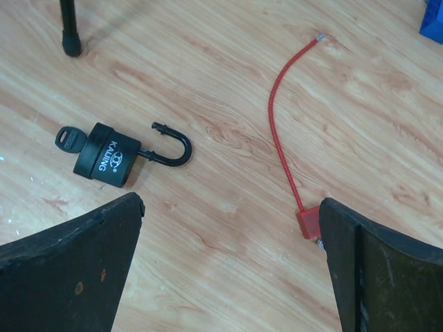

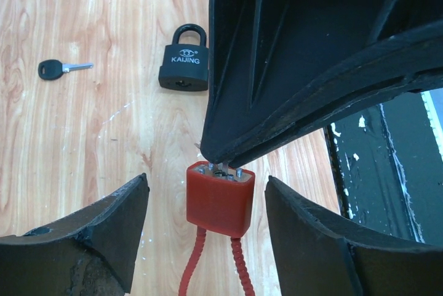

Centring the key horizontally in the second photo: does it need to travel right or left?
Right
